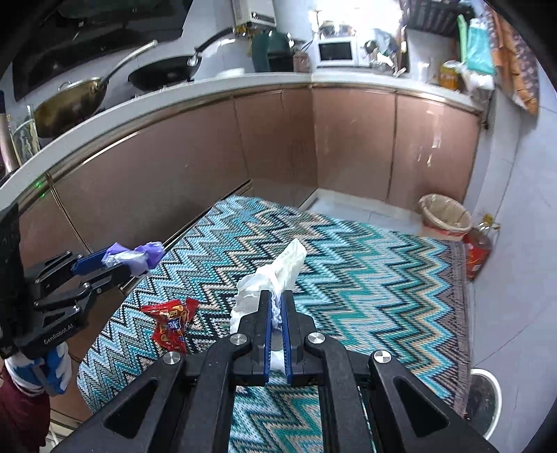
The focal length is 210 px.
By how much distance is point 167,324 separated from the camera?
0.247 meters

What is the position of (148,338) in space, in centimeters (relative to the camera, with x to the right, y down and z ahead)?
(-20.7, 15.6, 27.9)

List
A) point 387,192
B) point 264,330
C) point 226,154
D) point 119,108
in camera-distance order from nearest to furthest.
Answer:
point 264,330
point 119,108
point 226,154
point 387,192

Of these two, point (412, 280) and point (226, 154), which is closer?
point (412, 280)

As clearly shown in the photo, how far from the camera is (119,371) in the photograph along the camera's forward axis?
22.8cm

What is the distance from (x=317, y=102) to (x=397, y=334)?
114.5cm

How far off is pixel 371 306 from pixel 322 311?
0.244 ft

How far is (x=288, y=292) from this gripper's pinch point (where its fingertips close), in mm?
18

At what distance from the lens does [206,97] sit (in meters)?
0.479

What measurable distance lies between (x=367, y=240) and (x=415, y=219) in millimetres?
943

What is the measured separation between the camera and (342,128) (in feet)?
3.253

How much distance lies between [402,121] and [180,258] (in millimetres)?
1092

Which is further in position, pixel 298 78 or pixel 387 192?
pixel 387 192

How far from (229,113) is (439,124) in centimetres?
93.5

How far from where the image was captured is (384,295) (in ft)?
0.961

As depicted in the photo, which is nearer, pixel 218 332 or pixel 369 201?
pixel 218 332

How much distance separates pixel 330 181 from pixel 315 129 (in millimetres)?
342

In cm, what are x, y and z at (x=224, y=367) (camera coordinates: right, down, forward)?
(-1.7, 4.1, 6.1)

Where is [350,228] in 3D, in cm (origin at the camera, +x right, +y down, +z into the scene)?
(14.9, -2.9, 40.9)

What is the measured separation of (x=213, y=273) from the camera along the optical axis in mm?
375

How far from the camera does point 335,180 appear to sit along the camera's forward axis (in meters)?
1.240

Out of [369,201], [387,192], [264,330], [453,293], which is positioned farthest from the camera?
[369,201]

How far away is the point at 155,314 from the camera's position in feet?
0.800

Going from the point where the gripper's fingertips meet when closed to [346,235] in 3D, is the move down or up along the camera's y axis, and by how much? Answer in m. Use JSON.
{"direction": "up", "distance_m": 0.051}

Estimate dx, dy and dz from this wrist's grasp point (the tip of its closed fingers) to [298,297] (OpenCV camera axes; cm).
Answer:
(3.3, 4.7, 18.8)

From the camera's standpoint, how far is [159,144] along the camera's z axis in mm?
428

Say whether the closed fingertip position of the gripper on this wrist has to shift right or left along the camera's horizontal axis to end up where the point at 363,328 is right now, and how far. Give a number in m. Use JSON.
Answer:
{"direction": "right", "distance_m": 0.120}
